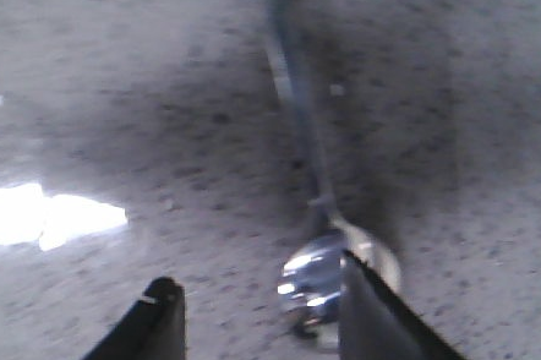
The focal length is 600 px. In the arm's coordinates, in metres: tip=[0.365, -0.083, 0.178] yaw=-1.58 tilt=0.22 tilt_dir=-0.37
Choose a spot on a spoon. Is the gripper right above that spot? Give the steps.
Spoon: pixel (311, 278)
Where the gripper would land: (250, 227)
Offset right in the image ≈ 0.018 m
Offset up in the image ≈ -0.017 m
Image right, in the arm's axes = (cos(yaw), sin(yaw)) = (cos(-1.58), sin(-1.58)) = (-0.009, -1.000)
Image up, in the arm's axes = (-sin(yaw), cos(yaw)) = (1.000, -0.009)
Move = offset right · image right + offset up · image up = 0.018 · (-0.009, -1.000) + (-0.017) · (1.000, -0.009) = (-0.017, -0.018) m
Target = tip + move = (0.365, -0.083) + (-0.017, -0.018) = (0.348, -0.101) m
Length of the move = √((-0.017)² + (-0.018)²) = 0.025 m
Lined up (within 0.02 m)? 0.025 ≥ 0.02, so no
